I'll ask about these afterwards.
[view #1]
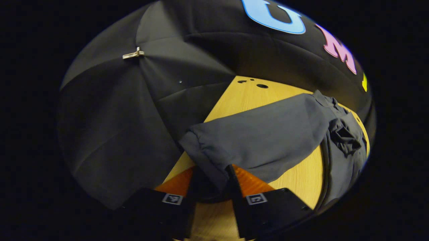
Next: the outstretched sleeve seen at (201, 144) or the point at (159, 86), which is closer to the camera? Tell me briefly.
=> That's the outstretched sleeve seen at (201, 144).
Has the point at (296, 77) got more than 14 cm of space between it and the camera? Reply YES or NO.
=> YES.
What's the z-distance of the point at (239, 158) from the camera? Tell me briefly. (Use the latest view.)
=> Around 14.5 cm.
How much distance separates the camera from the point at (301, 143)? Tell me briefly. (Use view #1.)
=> 14.9 cm.
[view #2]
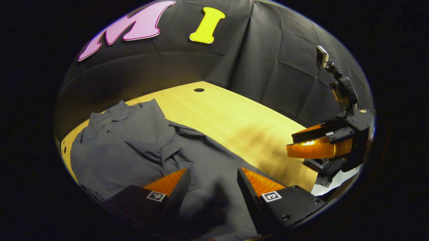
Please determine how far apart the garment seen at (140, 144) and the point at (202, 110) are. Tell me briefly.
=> They're about 23.0 cm apart.
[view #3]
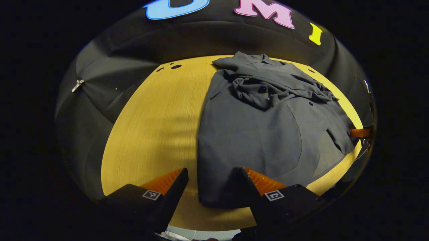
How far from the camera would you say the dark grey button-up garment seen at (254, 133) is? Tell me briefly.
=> I'd estimate 17.9 cm.
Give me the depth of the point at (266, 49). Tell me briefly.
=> About 40.1 cm.
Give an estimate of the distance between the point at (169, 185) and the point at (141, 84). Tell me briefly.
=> Looks like 45.7 cm.
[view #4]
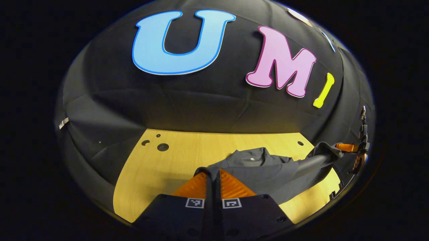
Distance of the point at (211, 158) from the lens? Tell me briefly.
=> That's 40.8 cm.
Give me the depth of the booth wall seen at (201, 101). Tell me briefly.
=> The depth is 37.6 cm.
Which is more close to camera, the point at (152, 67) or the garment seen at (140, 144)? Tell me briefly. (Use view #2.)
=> That would be the garment seen at (140, 144).
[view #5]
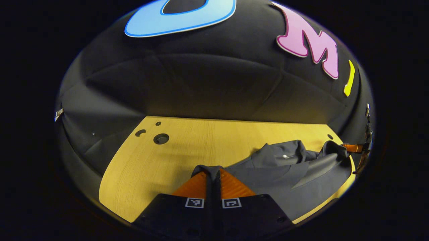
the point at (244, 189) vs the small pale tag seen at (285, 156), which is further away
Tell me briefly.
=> Probably the small pale tag seen at (285, 156).
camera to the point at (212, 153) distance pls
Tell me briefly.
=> The point at (212, 153) sits about 27.0 cm away.
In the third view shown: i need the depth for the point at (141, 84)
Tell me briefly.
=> Looks like 35.4 cm.
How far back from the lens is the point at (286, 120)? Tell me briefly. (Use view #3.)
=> 18.9 cm or so.
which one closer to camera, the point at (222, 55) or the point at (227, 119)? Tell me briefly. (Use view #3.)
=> I'd say the point at (227, 119).
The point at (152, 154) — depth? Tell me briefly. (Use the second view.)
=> 17.2 cm.
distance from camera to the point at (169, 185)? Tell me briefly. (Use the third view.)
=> It's 8.7 cm away.
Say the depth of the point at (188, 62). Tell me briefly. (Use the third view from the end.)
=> 43.4 cm from the camera.
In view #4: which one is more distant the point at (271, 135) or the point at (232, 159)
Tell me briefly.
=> It's the point at (271, 135).
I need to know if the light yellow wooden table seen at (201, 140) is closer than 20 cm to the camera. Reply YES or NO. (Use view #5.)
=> NO.
